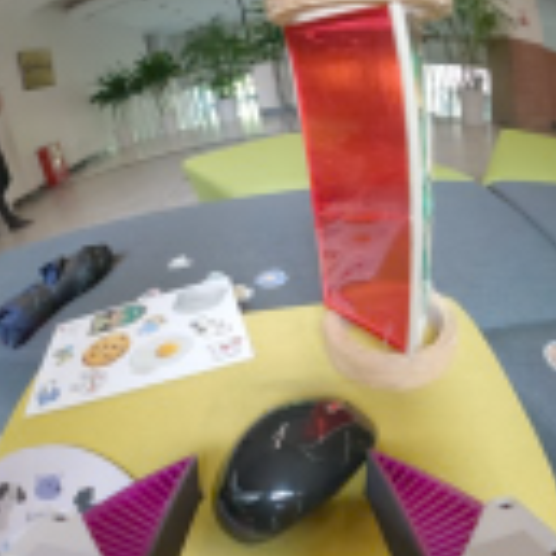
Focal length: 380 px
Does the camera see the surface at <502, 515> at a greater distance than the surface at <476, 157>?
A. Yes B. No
B. No
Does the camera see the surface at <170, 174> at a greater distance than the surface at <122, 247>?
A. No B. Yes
B. Yes
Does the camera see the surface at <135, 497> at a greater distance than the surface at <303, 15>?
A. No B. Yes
A. No
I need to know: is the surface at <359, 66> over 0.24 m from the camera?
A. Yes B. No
B. No
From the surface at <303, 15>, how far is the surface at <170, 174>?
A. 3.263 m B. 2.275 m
A. 3.263 m
